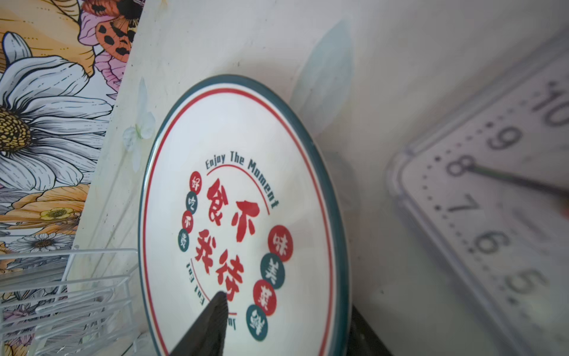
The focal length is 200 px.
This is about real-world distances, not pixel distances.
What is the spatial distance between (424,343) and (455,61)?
98 mm

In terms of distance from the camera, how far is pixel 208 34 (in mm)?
166

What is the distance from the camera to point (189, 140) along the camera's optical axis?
152mm

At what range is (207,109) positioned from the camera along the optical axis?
13.1 centimetres

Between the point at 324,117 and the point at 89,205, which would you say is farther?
the point at 89,205

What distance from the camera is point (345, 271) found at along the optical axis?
7.1 centimetres

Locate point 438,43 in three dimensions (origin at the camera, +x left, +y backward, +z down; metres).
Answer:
(-0.059, -0.074, -0.050)

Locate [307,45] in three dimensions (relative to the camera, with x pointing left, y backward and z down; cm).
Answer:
(-1.6, -10.8, -7.2)

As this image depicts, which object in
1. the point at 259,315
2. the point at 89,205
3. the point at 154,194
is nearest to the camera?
the point at 259,315

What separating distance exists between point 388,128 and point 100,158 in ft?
1.656

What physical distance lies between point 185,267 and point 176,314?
3.5cm

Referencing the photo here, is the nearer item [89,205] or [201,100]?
[201,100]

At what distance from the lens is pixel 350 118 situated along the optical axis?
93 millimetres

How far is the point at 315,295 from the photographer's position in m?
0.090

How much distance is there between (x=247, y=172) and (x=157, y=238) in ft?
0.401

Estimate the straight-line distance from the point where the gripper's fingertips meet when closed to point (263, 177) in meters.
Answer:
0.059

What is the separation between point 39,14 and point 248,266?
1.252 ft

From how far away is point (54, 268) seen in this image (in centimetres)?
70.0

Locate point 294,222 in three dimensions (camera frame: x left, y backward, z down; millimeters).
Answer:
(-8, -99, 16)

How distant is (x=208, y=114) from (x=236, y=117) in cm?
2.8

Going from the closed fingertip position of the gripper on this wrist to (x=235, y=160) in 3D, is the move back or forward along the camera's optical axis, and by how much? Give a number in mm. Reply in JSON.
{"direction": "forward", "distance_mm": 32}

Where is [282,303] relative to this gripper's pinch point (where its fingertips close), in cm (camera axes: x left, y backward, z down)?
(-0.3, -1.1, 0.6)

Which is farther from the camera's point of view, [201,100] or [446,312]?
[201,100]

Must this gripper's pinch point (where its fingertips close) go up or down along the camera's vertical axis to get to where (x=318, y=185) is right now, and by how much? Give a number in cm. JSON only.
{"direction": "up", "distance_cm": 5.1}

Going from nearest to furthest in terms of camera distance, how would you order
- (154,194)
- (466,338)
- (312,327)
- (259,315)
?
1. (466,338)
2. (312,327)
3. (259,315)
4. (154,194)

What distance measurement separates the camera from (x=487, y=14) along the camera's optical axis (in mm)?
66

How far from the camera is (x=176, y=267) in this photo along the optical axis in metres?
0.172
